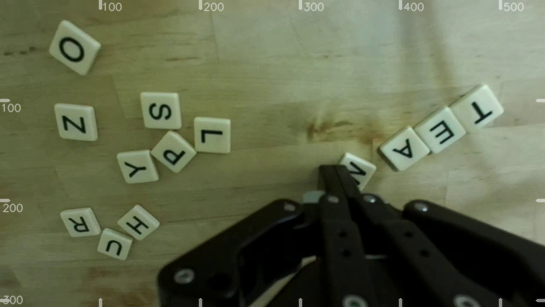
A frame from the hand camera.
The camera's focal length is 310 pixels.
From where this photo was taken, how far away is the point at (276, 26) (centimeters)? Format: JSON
{"value_cm": 14}
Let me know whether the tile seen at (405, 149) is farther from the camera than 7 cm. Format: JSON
{"value": true}
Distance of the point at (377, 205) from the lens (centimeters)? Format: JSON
{"value_cm": 12}
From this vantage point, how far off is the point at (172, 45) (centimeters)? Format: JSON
{"value_cm": 15}
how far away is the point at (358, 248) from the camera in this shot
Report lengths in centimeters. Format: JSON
{"value_cm": 9}
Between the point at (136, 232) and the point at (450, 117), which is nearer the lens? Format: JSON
{"value": "point at (450, 117)"}
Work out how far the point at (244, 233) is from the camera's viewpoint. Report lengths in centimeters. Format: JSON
{"value_cm": 10}
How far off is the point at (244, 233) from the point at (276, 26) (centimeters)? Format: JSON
{"value_cm": 10}
